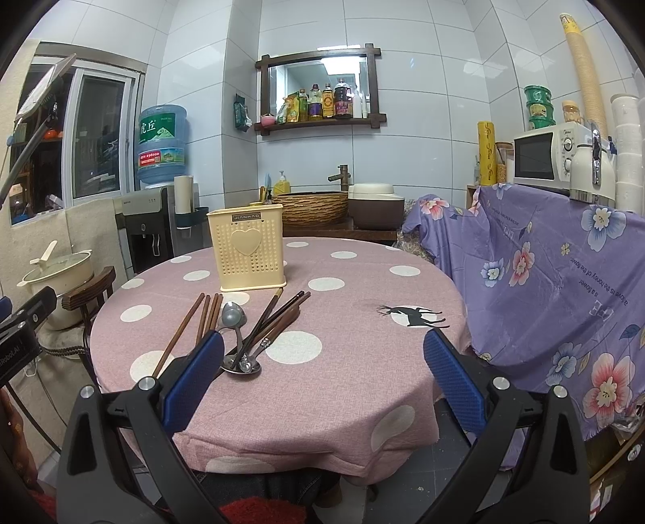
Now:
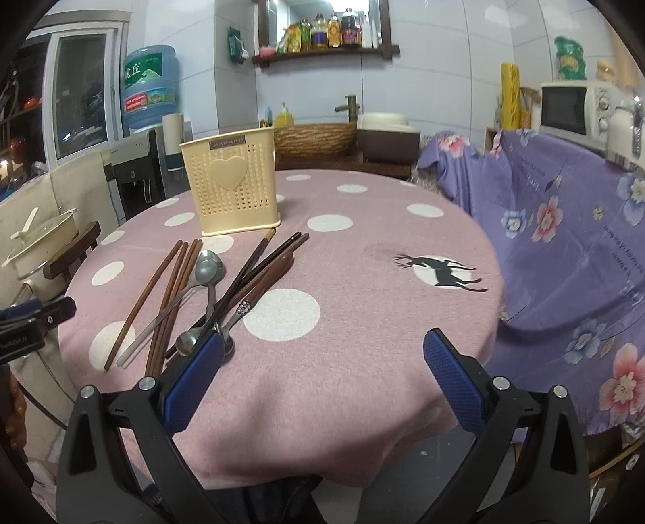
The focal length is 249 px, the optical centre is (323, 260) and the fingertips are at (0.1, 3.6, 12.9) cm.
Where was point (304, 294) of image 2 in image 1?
[309, 335]
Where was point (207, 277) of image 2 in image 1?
[232, 322]
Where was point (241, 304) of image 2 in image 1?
[264, 340]
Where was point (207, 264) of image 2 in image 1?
[232, 312]
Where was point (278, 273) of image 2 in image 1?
[289, 320]
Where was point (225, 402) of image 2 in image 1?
[257, 402]
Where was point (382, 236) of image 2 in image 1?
[368, 293]
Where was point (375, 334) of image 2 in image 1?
[361, 358]
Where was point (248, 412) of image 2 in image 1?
[274, 407]
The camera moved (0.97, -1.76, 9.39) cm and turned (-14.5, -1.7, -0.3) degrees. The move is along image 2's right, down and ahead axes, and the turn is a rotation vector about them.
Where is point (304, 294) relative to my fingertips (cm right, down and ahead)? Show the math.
In image 1: (309, 335)
Lens distortion: too large to triangulate
Estimated depth ~ 24.2 cm
Right of the camera = (x - centre x) * depth / focal length = (304 - 323) * 24.2 / 249 = -1.8 cm
Down from the camera = (y - centre y) * depth / focal length = (294 - 260) * 24.2 / 249 = 3.3 cm
From the fingertips = (right, down, depth) - fingertips = (-1.8, 3.3, 24.2) - (0.1, 3.6, 12.9) = (-1.9, -0.3, 11.3) cm
Between the fingers? no
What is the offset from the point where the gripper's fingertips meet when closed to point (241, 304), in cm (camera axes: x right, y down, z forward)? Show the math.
In image 1: (264, 340)
Lens distortion: small
With the camera's turn undone = (264, 340) rotated by (14.5, 1.7, 0.3) degrees = (274, 274)
Parallax in x = 274 - 241 = 33 px
Pixels from centre = 274 - 323 = -49 px
Depth = (focal length * move right - pixels from centre * move ahead) / parallax = (249 * 0.97 - (-49) * 9.39) / 33 = (241.53 - (-460.11)) / 33 = 701.64 / 33 = 21.3 cm
Right of the camera ~ -7.3 cm
Down from the camera ~ 3.9 cm
From the fingertips = (right, down, depth) - fingertips = (-7.3, 3.9, 21.3) - (0.1, 3.6, 12.9) = (-7.4, 0.3, 8.4) cm
Between the fingers? no
